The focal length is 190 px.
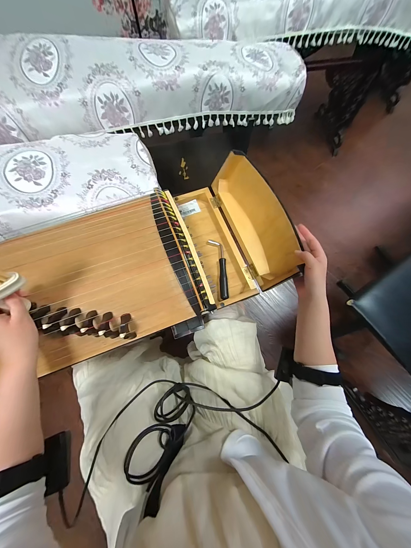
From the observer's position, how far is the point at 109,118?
0.586 meters

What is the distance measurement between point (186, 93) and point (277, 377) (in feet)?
2.634

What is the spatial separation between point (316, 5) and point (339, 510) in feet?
4.305

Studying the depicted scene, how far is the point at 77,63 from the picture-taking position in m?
0.526

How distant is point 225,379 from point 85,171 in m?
0.622

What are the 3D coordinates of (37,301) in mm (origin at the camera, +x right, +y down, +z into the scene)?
(-318, 52, 372)

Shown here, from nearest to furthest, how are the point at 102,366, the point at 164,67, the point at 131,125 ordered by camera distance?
the point at 102,366
the point at 164,67
the point at 131,125

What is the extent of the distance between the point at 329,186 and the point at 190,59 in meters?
1.192

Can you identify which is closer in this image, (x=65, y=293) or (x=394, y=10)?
(x=65, y=293)

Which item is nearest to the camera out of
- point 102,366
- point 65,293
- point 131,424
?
point 65,293

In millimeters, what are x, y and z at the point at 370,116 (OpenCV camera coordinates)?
(1204, -1150, 1394)

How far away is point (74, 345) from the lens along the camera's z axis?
37.9 centimetres

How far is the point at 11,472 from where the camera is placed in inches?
9.63

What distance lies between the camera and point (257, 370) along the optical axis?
1.597 feet

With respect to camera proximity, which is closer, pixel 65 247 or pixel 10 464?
pixel 10 464

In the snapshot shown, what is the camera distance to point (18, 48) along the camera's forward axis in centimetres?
53.0

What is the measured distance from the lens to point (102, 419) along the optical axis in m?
0.416

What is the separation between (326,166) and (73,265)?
159.0cm

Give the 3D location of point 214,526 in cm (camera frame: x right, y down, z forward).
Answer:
(0.9, 25.6, 20.2)

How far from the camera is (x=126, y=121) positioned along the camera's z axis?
602 millimetres

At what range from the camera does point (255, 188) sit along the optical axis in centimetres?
48.7

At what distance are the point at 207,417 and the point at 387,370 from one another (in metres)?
1.024

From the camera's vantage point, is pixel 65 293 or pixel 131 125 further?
pixel 131 125
